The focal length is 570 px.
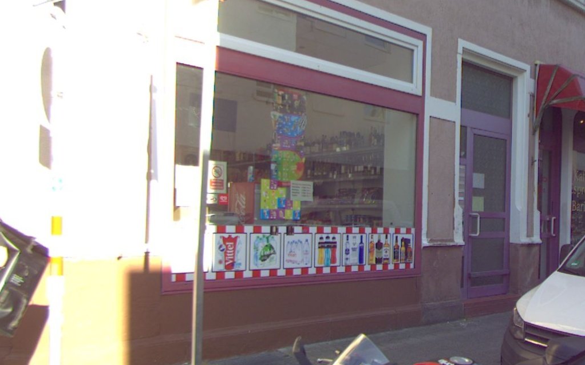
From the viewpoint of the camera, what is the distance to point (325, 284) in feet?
20.6

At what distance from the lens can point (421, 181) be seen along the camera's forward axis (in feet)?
23.7

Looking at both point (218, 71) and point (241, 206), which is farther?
point (241, 206)

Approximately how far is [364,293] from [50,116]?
11.9 feet

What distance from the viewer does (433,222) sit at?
7.32 meters

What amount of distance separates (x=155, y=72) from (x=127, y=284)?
181 centimetres

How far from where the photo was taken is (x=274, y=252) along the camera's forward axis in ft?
19.7

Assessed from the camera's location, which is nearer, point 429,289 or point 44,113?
point 44,113

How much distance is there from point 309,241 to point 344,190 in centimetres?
273

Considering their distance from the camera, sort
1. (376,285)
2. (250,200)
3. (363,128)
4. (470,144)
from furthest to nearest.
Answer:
(363,128), (470,144), (376,285), (250,200)

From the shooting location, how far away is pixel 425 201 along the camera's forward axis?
7162 mm

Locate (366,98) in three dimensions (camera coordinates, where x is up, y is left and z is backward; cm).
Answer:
(95, -88, -673)

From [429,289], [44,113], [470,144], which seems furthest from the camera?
[470,144]

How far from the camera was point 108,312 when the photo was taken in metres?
4.91

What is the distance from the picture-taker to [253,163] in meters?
6.10

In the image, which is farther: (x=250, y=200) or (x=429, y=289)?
(x=429, y=289)

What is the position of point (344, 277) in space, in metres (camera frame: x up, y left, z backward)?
(-1.05, -0.59, -6.41)

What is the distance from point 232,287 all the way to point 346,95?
2.44 meters

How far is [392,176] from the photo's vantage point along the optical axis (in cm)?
762

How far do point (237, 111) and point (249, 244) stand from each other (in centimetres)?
144

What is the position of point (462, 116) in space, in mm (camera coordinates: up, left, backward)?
(932, -2438, -7987)

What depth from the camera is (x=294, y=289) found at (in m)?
6.05

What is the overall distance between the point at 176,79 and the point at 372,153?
360 centimetres
